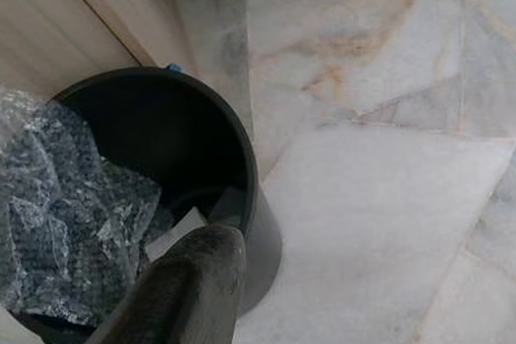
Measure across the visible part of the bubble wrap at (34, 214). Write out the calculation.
Physical size ~ 20.7 cm
Opposite edges: (7, 308), (65, 109)
Size in the image = sqrt((65 - 7)**2 + (308 - 109)**2) = 207 px
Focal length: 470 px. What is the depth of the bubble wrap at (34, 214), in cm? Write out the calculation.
Distance from the camera = focal length * physical size / size in the image = 470 * 20.7 / 207 = 47.0 cm
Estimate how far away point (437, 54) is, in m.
0.758
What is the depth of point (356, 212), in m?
0.708
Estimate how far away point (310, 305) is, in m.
0.677
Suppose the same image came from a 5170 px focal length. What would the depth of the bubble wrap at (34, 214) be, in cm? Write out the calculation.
Distance from the camera = focal length * physical size / size in the image = 5170 * 20.7 / 207 = 517.0 cm
